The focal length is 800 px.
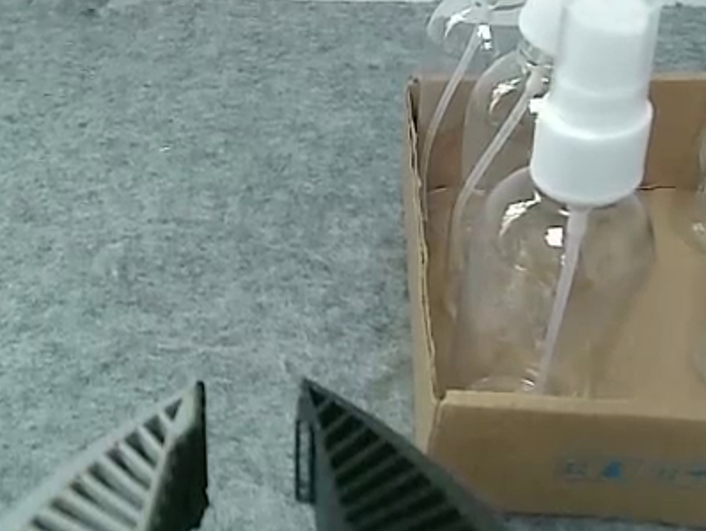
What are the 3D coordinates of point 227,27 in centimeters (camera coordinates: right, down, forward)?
(-6.5, -12.4, 41.8)

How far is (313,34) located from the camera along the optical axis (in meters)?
0.425

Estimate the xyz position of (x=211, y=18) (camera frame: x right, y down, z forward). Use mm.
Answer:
(-75, -131, 424)

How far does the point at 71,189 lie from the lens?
0.323m

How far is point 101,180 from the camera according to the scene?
327mm

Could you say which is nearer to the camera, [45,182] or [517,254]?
[517,254]

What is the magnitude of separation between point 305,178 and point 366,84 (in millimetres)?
79

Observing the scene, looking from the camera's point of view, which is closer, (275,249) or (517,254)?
(517,254)

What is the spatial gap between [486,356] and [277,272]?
0.089 metres

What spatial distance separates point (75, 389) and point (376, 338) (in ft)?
0.335

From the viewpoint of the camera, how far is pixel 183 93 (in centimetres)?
37.4

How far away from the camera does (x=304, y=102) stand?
381 mm

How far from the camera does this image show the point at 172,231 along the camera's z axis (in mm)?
309

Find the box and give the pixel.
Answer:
[612,451]

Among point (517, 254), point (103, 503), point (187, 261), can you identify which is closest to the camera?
point (103, 503)

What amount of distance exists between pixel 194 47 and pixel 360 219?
14.7 cm

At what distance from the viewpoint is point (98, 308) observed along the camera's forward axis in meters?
0.280

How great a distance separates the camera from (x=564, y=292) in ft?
0.706
